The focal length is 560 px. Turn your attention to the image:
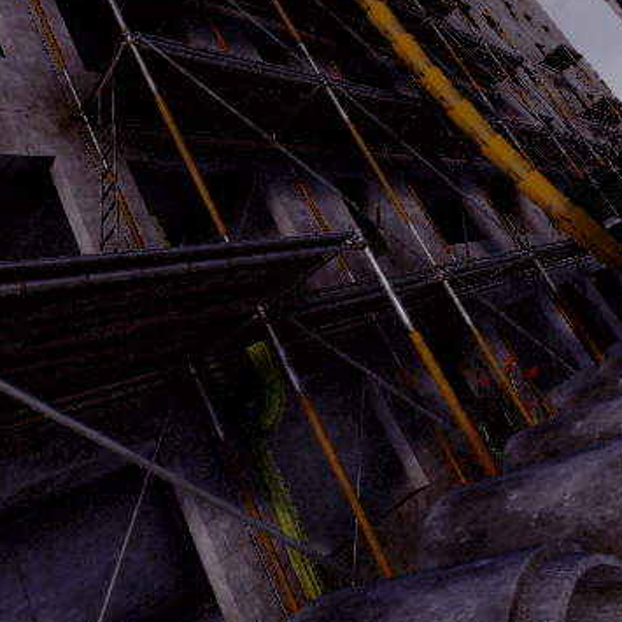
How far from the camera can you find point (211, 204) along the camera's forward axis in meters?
6.22

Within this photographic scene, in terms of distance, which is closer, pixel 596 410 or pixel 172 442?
pixel 596 410

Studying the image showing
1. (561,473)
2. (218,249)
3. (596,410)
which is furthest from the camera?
(596,410)

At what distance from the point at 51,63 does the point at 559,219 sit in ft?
29.1

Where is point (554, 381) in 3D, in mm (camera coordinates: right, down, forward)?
(8169, 2271, 20104)

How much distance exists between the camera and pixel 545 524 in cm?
276

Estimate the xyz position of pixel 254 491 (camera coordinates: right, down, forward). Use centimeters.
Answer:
(-72, 216, 697)

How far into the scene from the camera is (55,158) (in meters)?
7.32

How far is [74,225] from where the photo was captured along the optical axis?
7249 mm

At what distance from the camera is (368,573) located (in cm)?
755

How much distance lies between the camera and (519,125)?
16848 millimetres

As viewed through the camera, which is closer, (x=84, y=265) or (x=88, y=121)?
(x=84, y=265)

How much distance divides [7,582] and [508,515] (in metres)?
12.2

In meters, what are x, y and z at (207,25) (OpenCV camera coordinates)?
(-2.28, -6.24, 11.60)

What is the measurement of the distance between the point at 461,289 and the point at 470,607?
11110 mm

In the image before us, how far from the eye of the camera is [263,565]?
6.60m

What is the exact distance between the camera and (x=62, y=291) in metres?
3.34

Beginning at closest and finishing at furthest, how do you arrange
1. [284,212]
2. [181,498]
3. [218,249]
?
[218,249]
[181,498]
[284,212]

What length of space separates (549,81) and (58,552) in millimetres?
34803

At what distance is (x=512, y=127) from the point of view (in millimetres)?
16029

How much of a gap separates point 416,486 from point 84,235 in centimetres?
634

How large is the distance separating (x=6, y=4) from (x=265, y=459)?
7856 mm
